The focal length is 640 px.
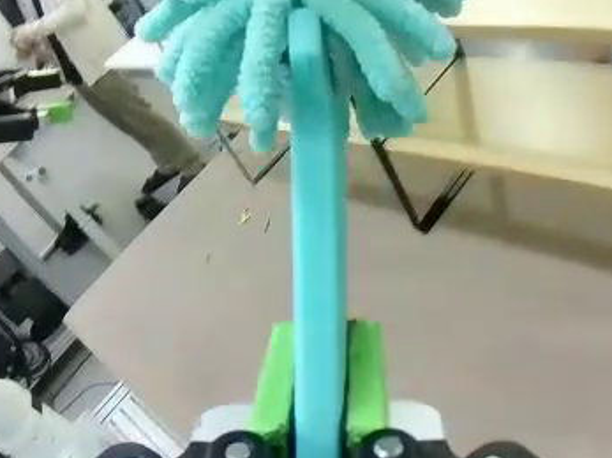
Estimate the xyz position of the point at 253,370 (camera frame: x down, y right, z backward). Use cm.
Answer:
(19.4, -7.2, -85.6)

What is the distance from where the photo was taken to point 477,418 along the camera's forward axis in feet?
2.133

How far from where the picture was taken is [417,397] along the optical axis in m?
0.706

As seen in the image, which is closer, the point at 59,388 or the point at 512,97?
the point at 512,97

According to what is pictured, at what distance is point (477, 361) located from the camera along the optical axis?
2.295 feet

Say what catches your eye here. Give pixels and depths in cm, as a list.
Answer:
- shelves (577, 71): 70.3 cm

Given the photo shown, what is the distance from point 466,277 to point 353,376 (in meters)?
0.692

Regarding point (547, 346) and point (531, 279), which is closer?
point (547, 346)

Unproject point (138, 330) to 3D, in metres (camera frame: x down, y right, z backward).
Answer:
(0.172, -0.280, -1.037)

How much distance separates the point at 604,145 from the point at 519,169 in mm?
94

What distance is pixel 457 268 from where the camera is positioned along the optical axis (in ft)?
2.654

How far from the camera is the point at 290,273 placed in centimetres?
95.6

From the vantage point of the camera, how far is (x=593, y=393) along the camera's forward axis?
600mm

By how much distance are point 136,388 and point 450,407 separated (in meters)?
0.499

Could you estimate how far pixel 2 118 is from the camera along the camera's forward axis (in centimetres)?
61.7

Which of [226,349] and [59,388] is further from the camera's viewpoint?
[59,388]

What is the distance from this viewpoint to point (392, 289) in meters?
0.838
